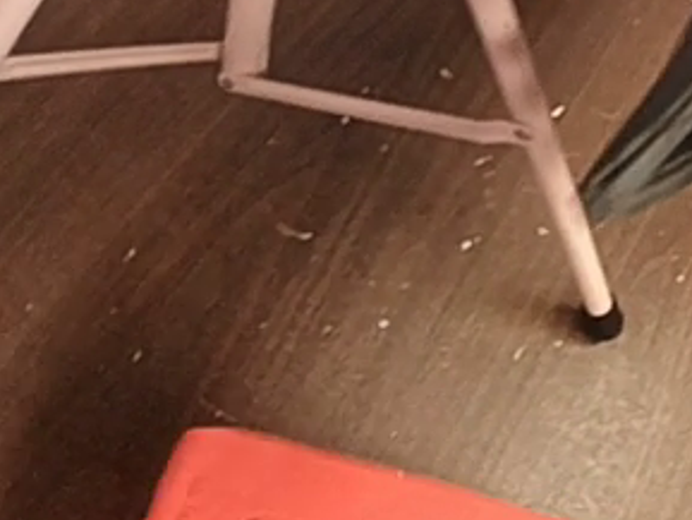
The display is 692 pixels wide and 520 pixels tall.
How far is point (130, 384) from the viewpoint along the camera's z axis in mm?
356

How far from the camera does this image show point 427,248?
0.403m

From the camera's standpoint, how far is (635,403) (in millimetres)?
396

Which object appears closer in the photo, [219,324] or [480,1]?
[480,1]

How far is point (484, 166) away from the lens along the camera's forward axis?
42.5cm

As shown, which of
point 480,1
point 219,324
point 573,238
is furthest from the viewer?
point 219,324

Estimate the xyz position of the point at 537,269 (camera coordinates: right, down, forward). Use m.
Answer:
(0.099, 0.005, 0.411)

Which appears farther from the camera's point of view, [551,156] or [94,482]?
[94,482]

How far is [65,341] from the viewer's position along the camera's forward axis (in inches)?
14.05

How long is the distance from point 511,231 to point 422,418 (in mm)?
111

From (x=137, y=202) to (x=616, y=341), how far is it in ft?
0.831

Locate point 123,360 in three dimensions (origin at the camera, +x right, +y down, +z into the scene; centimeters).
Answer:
(-10.2, 4.6, 35.9)

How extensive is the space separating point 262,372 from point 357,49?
185 millimetres

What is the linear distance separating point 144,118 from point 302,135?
8.2cm

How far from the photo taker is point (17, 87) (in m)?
0.391

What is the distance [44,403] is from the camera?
1.135 feet

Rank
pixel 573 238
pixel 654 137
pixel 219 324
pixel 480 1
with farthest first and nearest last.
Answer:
pixel 219 324 > pixel 573 238 > pixel 480 1 > pixel 654 137

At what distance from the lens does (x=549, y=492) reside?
14.66 inches

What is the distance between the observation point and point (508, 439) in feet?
1.241

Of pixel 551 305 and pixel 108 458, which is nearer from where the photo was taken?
pixel 108 458

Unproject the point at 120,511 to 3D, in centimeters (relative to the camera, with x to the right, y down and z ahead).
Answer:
(-10.2, 10.9, 33.7)

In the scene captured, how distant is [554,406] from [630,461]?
5.1 cm

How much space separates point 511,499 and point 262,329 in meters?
0.142
